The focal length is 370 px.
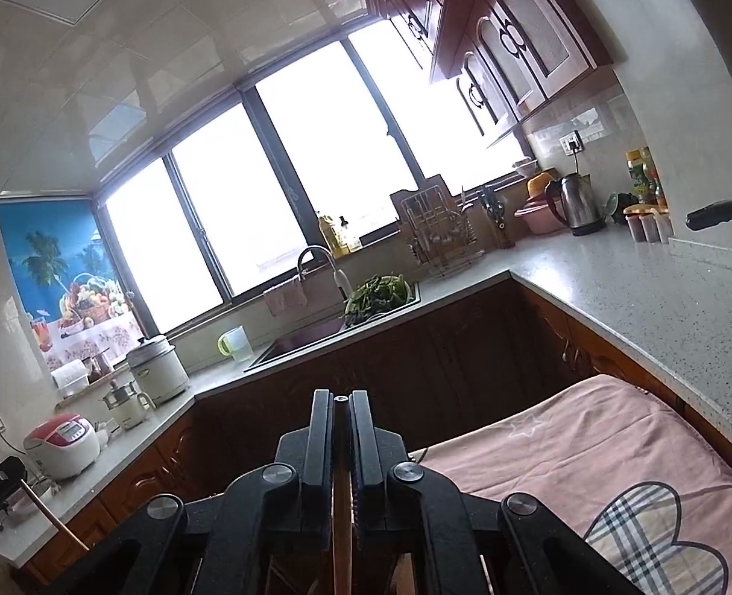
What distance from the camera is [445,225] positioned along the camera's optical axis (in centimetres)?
161.7

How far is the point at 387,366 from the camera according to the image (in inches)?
54.70

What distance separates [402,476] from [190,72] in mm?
2118

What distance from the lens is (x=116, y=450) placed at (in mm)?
1105

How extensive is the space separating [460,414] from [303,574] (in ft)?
4.021

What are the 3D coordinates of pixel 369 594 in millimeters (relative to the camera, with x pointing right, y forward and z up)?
(8, 234, -243)

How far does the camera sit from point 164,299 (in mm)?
2271

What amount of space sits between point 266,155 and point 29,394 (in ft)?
5.944

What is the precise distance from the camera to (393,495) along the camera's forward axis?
7.2 centimetres

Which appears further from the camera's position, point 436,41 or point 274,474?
point 436,41

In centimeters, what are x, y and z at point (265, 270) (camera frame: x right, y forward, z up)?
(-59.9, 216.8, 16.2)

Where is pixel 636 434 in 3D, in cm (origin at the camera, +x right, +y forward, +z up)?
(35.6, 36.4, -17.3)

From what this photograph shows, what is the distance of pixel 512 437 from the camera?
1.689ft

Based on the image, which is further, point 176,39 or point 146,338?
point 146,338

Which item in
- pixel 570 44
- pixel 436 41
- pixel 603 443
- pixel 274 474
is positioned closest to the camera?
pixel 274 474

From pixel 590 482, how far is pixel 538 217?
1360mm

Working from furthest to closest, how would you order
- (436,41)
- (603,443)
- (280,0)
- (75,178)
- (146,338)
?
(146,338), (75,178), (280,0), (436,41), (603,443)

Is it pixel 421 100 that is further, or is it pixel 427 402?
pixel 421 100

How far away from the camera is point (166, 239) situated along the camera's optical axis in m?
2.183

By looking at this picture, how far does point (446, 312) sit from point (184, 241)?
5.688ft

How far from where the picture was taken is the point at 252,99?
1937mm

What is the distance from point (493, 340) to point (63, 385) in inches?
76.65

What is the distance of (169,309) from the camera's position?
2283 millimetres
